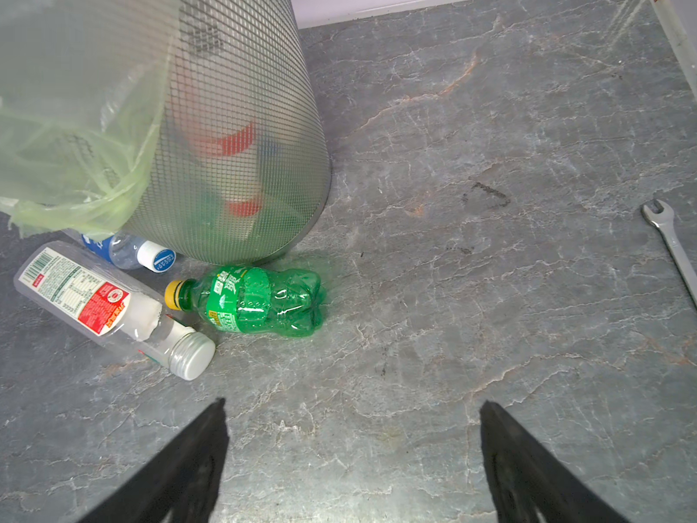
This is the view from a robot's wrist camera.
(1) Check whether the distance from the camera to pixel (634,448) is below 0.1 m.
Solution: No.
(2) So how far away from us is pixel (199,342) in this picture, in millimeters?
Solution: 295
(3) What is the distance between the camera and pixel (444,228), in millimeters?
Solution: 319
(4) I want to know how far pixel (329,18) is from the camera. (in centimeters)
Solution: 43.6
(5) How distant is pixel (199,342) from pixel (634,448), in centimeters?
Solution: 39.1
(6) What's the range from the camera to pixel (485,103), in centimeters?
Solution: 35.6
